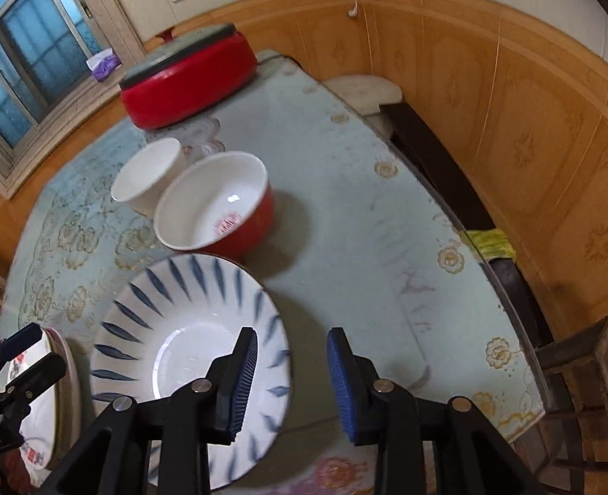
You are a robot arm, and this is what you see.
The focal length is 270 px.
**Is it the white bowl at x=148, y=174 or the dark bench at x=441, y=165 that's farther from the camera?**
The dark bench

**In terms of depth, which comes first from the camera: the red pot at x=189, y=82 or the spot at x=183, y=303?**
The spot at x=183, y=303

**What depth would a depth sensor at the camera report for the blue-striped white plate at x=193, y=339?**
20 centimetres

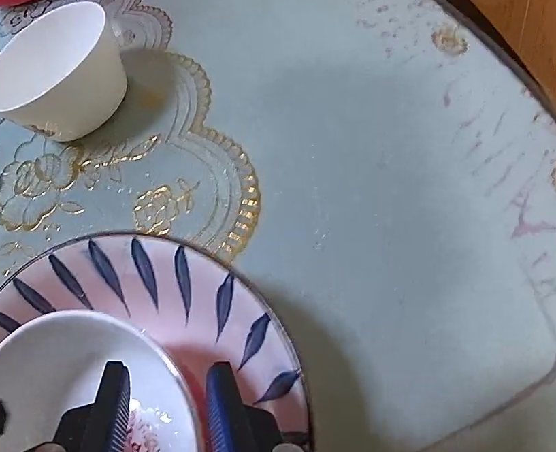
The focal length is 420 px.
**Is it the spot at x=463, y=212 or the small white plate at x=67, y=387 that's farther from the camera?**
The spot at x=463, y=212

**In terms of depth, which comes first from the camera: the spot at x=397, y=210 or the spot at x=166, y=123?**
The spot at x=397, y=210

**What depth would a depth sensor at the camera report for the spot at x=331, y=43?**
28 centimetres

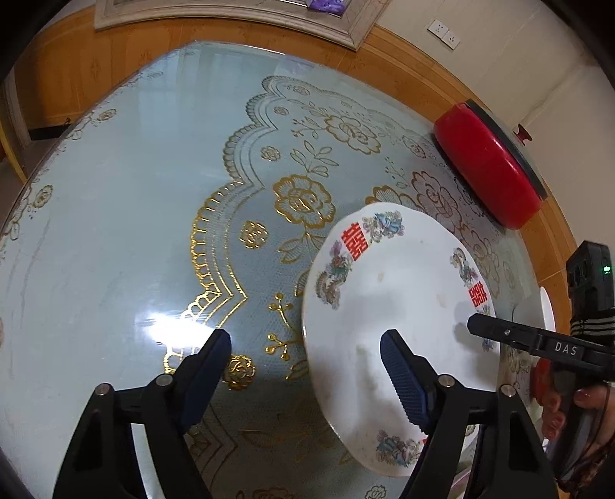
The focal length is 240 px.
**Is it the table at x=115, y=230 or the white plate at x=400, y=307 that's farther from the camera?**
The white plate

**In terms of depth, which comes first from the camera: the red round container at x=488, y=165 or the spot at x=438, y=291?**
The spot at x=438, y=291

**What depth would a depth sensor at the camera report for the spot at x=276, y=323?**
14 centimetres

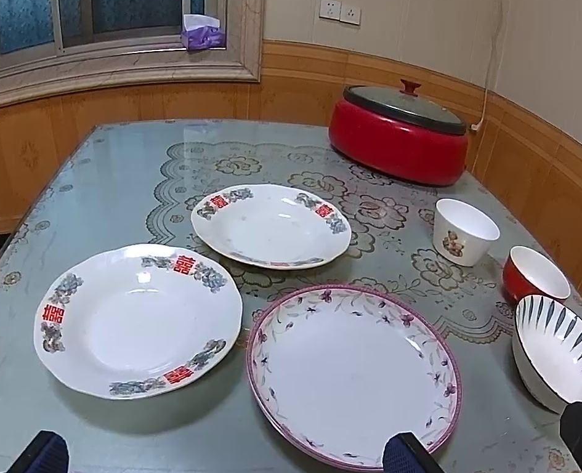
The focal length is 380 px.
**Is it the red bowl at x=536, y=273 or the red electric pot at x=401, y=141 that's farther from the camera?**
The red electric pot

**In terms of depth, which comes first from the camera: the spot at x=154, y=286 or the spot at x=234, y=424?**
The spot at x=234, y=424

**What depth would a depth sensor at the camera report for the purple-rimmed floral plate at x=354, y=377?**
33 centimetres

